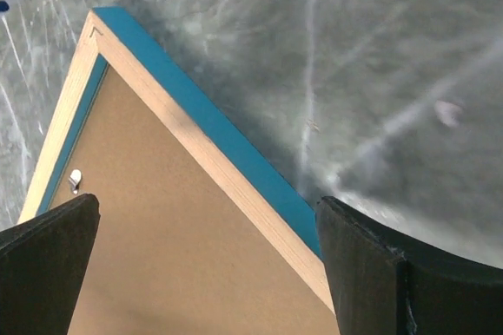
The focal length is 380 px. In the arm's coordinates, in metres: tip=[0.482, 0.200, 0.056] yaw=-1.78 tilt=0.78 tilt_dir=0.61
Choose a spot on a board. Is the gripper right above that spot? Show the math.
Board: pixel (205, 292)
Going straight down, the gripper lands at: (234, 185)
Offset right in the image ≈ -0.028 m
Offset up in the image ≈ -0.081 m
Image right, in the arm's axes = (cos(yaw), sin(yaw)) = (cos(-1.78), sin(-1.78)) = (-0.208, -0.978)
Image up, in the arm's axes = (-sin(yaw), cos(yaw)) = (0.978, -0.208)
Move = offset right × image right + offset up × image up = -0.028 × (-0.208, -0.978) + (-0.081) × (0.978, -0.208) = (-0.073, 0.044) m
Goal = tip + move = (0.482, 0.200) + (-0.073, 0.044) = (0.409, 0.244) m
Distance to move = √((-0.073)² + 0.044²) = 0.085 m
Lined up (within 0.02 m)? 0.085 ≥ 0.02, so no
